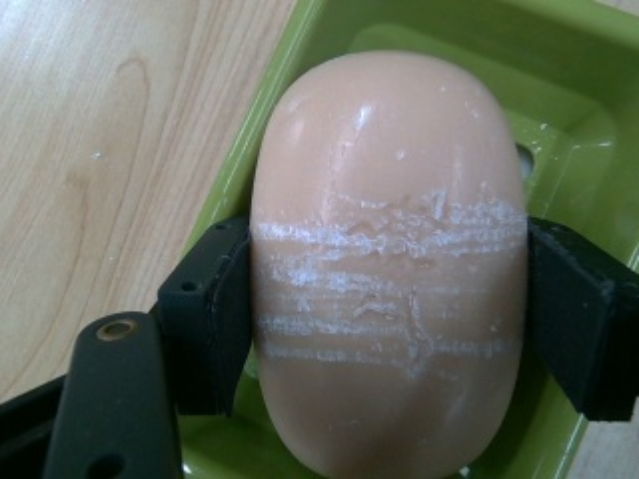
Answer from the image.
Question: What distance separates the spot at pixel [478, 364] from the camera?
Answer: Along the camera's viewing axis, the spot at pixel [478, 364] is 0.077 metres out.

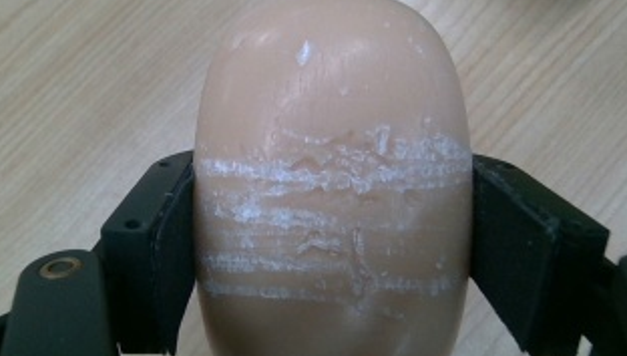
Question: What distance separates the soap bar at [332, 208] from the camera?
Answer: Along the camera's viewing axis, the soap bar at [332, 208] is 0.077 metres out.

